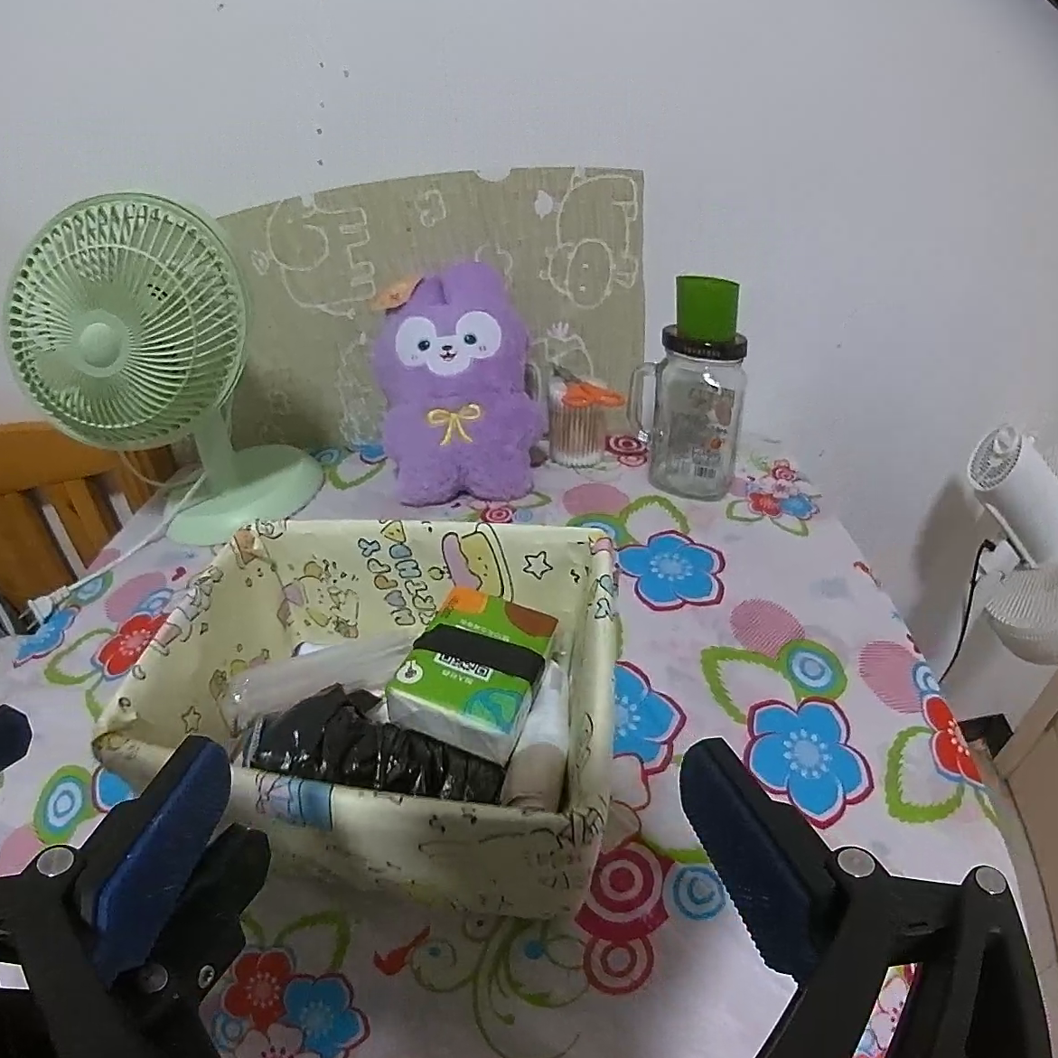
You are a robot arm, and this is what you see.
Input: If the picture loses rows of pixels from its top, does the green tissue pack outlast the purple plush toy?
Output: yes
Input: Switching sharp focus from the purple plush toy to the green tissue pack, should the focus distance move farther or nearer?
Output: nearer
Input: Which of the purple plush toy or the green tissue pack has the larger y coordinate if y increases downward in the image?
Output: the green tissue pack
